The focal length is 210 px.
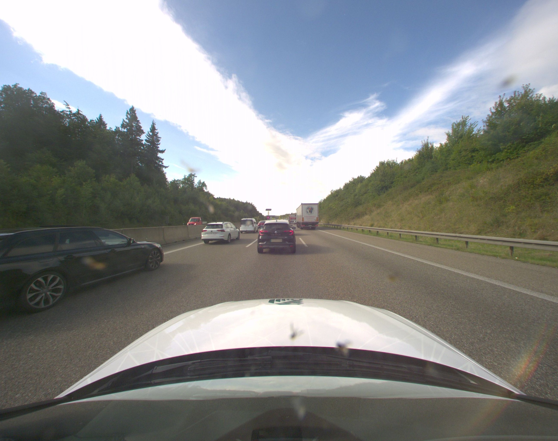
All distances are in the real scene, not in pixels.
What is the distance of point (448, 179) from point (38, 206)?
1955 inches

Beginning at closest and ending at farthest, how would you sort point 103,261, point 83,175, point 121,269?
1. point 103,261
2. point 121,269
3. point 83,175

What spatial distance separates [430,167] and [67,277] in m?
41.1

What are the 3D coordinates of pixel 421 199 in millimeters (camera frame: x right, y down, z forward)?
(17546, -2466, 26490)

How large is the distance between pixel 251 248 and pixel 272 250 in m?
2.12

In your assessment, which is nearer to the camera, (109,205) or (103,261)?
(103,261)

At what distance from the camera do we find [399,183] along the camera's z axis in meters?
35.3

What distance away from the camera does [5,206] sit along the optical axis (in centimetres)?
2328

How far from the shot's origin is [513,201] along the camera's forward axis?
44.1ft

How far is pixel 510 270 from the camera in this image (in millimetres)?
5965

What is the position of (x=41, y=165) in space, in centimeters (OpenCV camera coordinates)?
(-4780, -1060, 4134)

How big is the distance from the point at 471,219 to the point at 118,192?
54.5 metres

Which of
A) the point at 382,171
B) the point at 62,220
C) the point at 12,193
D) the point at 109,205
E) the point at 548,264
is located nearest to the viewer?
the point at 548,264

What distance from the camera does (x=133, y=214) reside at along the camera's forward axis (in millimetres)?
40084

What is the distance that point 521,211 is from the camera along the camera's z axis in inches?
489

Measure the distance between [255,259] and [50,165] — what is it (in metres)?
59.2

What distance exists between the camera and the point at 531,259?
7355 mm

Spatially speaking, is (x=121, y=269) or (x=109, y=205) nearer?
(x=121, y=269)

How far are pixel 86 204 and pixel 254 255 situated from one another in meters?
36.1

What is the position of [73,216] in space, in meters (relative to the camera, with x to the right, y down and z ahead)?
(-29.95, -0.44, 29.86)

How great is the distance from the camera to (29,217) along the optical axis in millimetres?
24694

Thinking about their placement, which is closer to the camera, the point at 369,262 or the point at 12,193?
the point at 369,262

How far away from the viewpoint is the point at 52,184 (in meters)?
31.5
